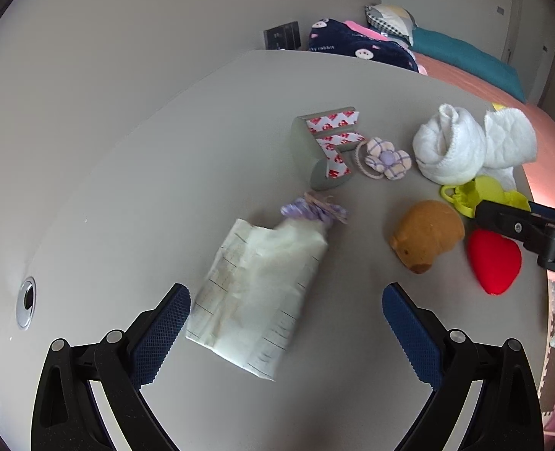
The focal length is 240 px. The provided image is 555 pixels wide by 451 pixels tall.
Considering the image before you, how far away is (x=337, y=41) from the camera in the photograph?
0.457 metres

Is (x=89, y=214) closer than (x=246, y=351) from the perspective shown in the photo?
No

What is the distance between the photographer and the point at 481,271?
103 millimetres

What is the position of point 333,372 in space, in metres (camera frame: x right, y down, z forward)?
(0.028, 0.075, 0.101)

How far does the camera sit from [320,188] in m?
0.162

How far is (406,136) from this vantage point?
7.61 inches

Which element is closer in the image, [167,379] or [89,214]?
[167,379]

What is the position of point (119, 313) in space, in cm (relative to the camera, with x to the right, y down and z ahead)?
(-10.9, 6.0, 12.7)

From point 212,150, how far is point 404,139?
7.14 inches

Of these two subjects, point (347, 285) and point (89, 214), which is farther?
point (89, 214)

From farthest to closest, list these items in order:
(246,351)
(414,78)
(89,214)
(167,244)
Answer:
(414,78), (89,214), (167,244), (246,351)

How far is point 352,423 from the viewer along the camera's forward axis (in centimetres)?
8.3

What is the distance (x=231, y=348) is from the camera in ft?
0.302

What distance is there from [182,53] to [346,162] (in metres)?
0.314

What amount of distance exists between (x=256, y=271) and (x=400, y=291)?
67 mm

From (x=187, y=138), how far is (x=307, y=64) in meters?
0.241

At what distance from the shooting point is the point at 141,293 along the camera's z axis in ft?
0.442

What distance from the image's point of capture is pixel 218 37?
309mm

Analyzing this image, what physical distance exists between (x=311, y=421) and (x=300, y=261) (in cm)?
8.5

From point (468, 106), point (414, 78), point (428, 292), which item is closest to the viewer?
point (428, 292)

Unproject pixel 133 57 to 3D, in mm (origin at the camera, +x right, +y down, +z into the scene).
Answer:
(-191, -218, 206)

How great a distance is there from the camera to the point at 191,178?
7.37 inches

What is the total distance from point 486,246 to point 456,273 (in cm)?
2.8
